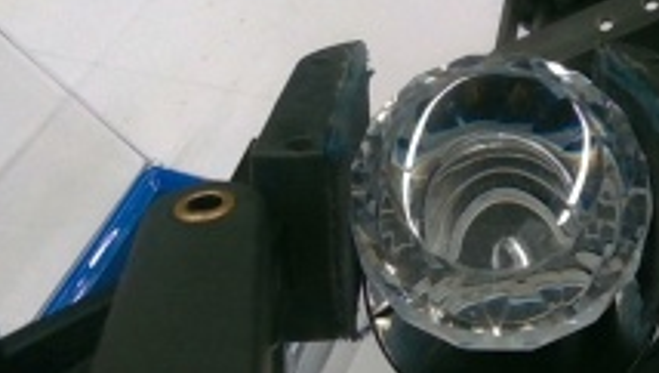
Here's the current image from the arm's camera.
Is it more than 15 cm from the camera to point (343, 173)?
A. Yes B. No
B
How far back from the lens is point (420, 216)?
A. 6.0 cm B. 8.9 cm C. 20.1 cm D. 13.4 cm
B
Say which is more distant from the camera: point (260, 11) or point (583, 356).
A. point (260, 11) B. point (583, 356)
A
Give me the range from the camera to point (251, 220).
A. 3.6 cm B. 16.8 cm C. 36.2 cm D. 7.8 cm
D
Measure the straight-line distance from point (260, 11) to point (251, 220).
A. 27.0 cm B. 14.9 cm
A
Distance of point (555, 56) from the lens?
A. 20.3 cm B. 13.2 cm
B
In the actual world, point (583, 356) is how far from point (343, 173)?
A. 2.1 cm B. 4.4 cm
B
Could you estimate how far point (587, 29) is from the camera?
A. 18.3 cm B. 13.0 cm
B
